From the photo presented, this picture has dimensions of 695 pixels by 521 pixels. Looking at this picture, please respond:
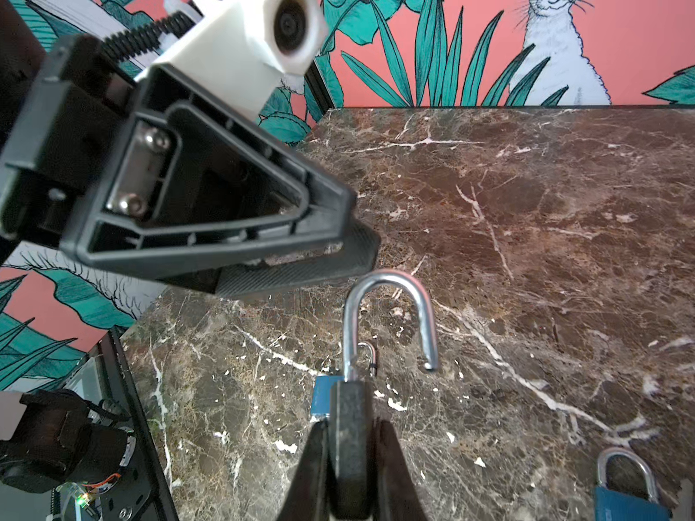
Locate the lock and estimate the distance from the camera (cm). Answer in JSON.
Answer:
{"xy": [348, 402], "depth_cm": 7.3}

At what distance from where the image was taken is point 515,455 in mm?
237

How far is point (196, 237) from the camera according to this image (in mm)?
87

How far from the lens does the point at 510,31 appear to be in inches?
17.67

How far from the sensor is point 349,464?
0.068 meters

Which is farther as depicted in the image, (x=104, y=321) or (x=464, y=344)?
(x=104, y=321)

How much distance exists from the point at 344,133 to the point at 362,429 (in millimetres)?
682

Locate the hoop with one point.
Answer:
[385, 277]

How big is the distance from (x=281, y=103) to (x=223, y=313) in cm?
52.4

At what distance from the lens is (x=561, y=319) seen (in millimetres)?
280

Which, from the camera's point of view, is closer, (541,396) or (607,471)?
(607,471)

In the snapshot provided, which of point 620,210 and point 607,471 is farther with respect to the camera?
point 620,210

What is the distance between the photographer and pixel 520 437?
0.795 feet

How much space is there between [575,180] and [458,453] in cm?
32.5

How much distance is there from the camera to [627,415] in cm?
22.3

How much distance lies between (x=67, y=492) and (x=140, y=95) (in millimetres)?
589

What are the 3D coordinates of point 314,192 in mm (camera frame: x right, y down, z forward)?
(-10, -19, 89)

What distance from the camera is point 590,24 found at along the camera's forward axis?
0.388 m

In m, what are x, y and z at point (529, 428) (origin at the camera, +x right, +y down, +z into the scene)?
(0.155, 0.134, 0.244)
